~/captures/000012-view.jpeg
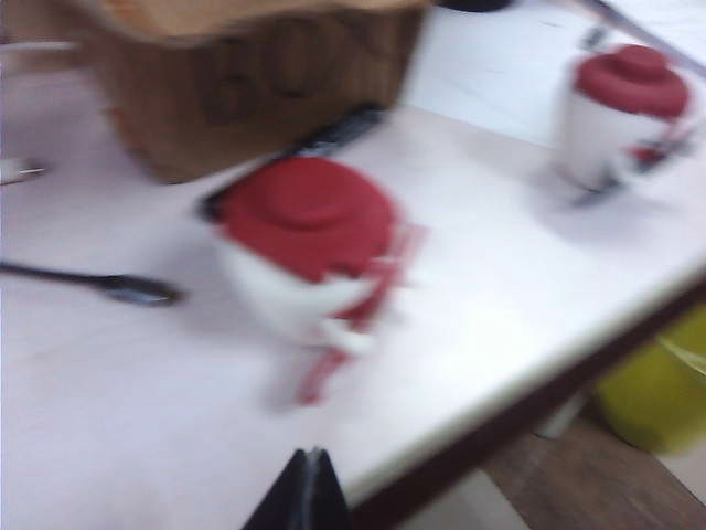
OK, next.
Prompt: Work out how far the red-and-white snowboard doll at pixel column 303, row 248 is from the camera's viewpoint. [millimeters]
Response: 162 mm

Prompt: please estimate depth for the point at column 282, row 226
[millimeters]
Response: 164 mm

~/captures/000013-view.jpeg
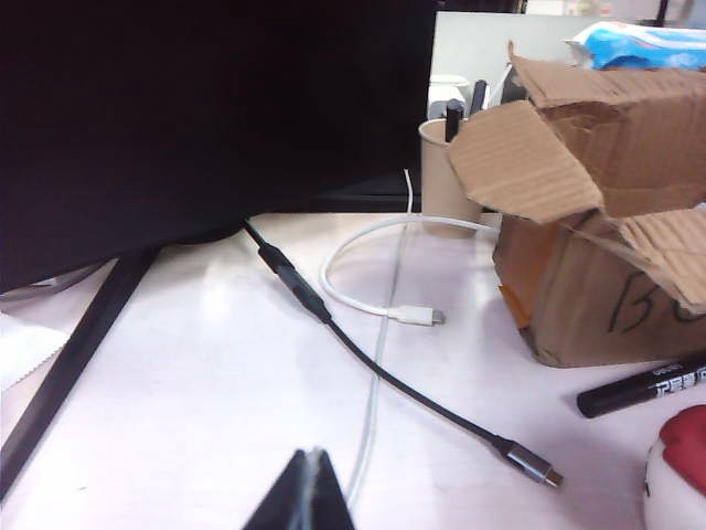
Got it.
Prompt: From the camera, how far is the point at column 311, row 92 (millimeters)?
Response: 371 mm

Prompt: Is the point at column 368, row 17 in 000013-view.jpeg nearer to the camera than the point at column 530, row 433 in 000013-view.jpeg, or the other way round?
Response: the point at column 530, row 433 in 000013-view.jpeg

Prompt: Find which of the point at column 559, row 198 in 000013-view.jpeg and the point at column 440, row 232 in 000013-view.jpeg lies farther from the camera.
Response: the point at column 440, row 232 in 000013-view.jpeg

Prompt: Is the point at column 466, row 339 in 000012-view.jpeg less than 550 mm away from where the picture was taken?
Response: yes

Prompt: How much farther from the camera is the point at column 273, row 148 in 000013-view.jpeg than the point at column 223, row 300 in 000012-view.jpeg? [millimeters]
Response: 147 mm

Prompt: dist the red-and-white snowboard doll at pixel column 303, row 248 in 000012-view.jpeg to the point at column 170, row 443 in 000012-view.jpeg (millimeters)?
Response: 89 mm

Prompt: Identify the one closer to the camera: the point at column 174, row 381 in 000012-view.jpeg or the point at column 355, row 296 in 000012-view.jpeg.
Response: the point at column 355, row 296 in 000012-view.jpeg

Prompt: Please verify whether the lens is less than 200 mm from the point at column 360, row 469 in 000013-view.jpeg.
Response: no

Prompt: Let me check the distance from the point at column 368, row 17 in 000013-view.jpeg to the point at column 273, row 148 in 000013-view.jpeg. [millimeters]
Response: 119 mm

